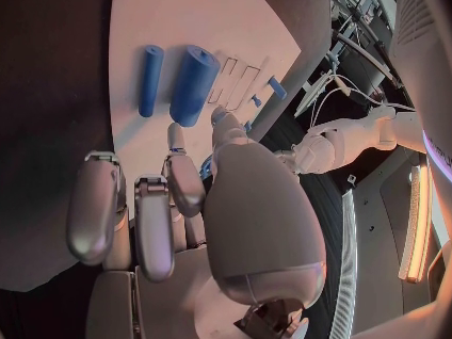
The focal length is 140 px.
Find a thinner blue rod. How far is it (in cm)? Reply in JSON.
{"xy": [149, 80], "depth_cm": 9.6}
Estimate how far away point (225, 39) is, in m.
0.132
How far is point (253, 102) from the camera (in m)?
0.298
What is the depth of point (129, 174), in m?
0.185
